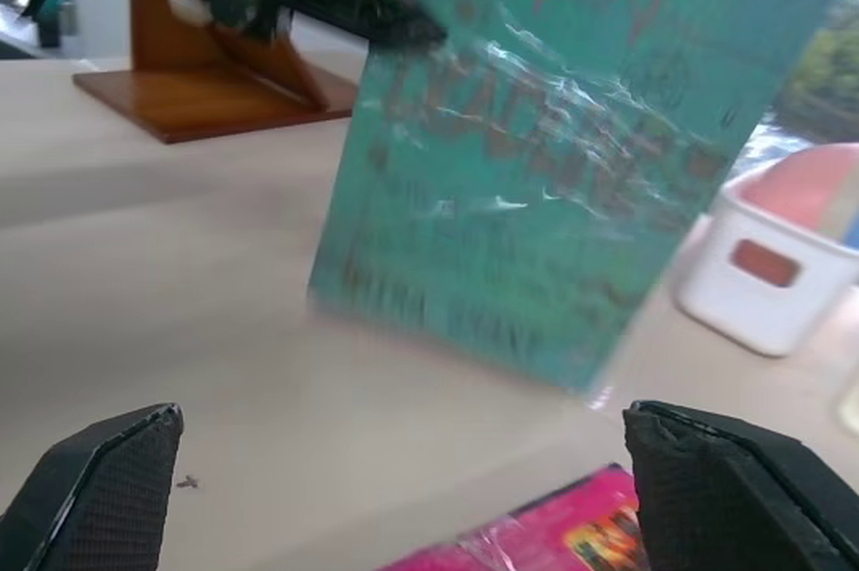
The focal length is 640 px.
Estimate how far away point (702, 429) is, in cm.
8.3
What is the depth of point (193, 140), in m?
0.497
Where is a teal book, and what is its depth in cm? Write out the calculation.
Location: (561, 186)
Opposite edges: (367, 61), (717, 188)
Apparent size = √((717 − 367)² + (188 − 61)²) = 372 px
True size ≈ 15.2 cm
Depth = focal length × true size / apparent size = 640 × 15.2 / 372 = 26.2 cm
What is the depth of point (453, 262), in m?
0.293
